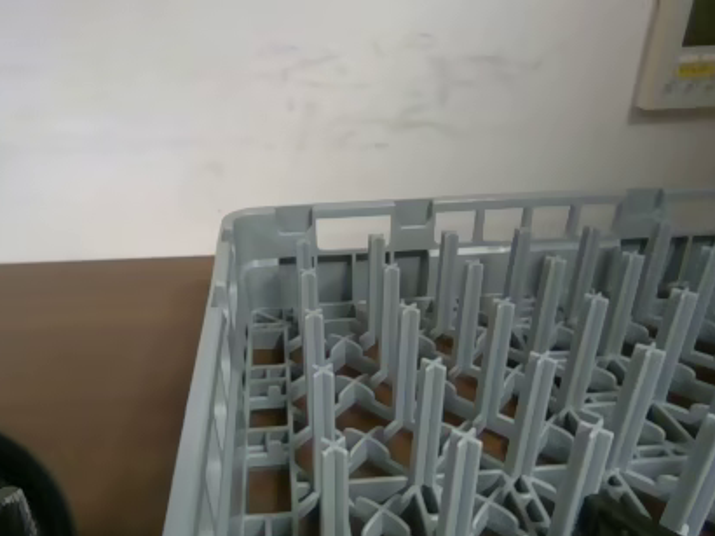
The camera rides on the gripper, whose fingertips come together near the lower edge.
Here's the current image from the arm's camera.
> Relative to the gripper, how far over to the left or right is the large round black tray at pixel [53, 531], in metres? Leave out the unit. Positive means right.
-0.128
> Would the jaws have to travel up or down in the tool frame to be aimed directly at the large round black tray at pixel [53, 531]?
down
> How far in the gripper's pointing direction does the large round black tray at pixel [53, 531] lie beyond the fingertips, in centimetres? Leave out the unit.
14.3
